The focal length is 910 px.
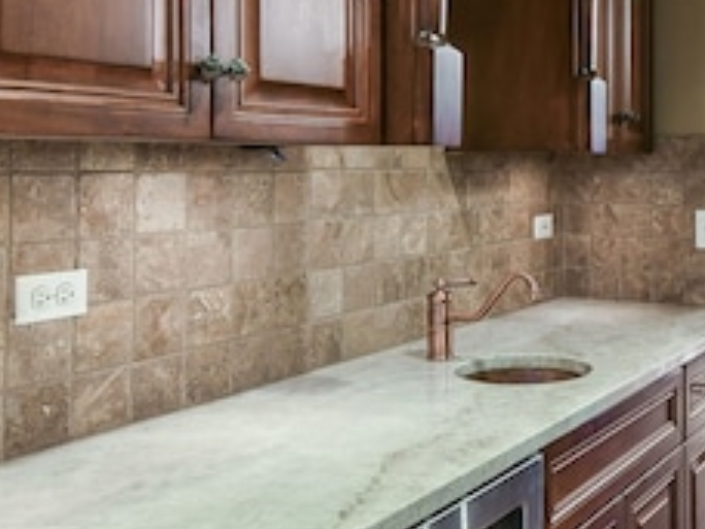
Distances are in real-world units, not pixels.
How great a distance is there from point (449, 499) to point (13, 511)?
564 mm

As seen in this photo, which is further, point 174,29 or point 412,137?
point 412,137

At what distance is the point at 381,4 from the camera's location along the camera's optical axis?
1642 millimetres

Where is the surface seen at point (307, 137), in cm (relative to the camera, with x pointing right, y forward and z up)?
(-6, 152, 21)

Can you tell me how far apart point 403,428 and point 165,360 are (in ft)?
1.50

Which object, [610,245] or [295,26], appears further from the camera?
[610,245]

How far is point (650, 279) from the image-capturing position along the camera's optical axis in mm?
2807

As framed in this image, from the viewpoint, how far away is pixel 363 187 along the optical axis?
2.20 m

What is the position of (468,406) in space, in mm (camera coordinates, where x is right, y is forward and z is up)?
(224, 1733, -262)

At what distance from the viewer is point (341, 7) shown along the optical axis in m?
1.57

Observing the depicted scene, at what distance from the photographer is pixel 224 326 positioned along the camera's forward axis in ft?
6.19

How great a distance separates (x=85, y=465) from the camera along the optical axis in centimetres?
153

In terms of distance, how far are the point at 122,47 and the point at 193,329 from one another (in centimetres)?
68

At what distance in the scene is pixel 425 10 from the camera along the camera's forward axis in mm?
1638

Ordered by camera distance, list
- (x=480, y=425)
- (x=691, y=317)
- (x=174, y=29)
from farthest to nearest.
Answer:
1. (x=691, y=317)
2. (x=480, y=425)
3. (x=174, y=29)

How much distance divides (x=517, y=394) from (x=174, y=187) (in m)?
0.75

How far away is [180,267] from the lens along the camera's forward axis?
1.79 meters

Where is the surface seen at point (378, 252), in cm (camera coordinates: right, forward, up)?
(8, 226, 3)

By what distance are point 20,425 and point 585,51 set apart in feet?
5.20

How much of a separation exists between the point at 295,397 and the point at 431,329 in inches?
16.5

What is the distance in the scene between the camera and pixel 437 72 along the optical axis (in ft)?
5.40

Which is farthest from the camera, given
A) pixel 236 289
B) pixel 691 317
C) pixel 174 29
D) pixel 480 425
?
pixel 691 317
